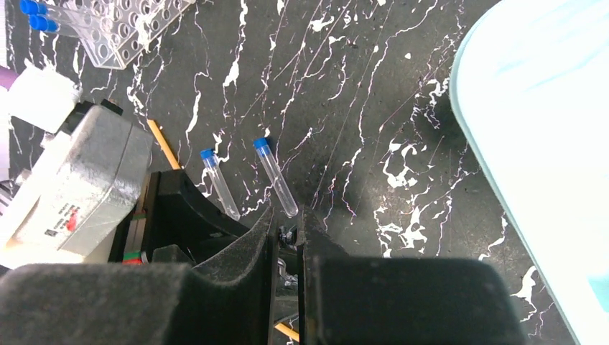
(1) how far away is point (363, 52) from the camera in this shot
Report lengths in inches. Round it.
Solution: From the lens, point (363, 52) is about 10in away.
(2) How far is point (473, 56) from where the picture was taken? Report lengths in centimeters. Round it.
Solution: The distance between the lens and point (473, 56) is 11cm.
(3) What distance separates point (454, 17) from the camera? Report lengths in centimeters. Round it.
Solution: From where the picture was taken, point (454, 17) is about 23cm away.
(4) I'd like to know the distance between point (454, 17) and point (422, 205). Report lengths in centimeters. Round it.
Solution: The vector from point (454, 17) to point (422, 205) has a length of 15cm.
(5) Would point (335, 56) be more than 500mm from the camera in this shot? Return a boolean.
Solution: False
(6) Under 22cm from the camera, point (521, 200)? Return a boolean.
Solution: True
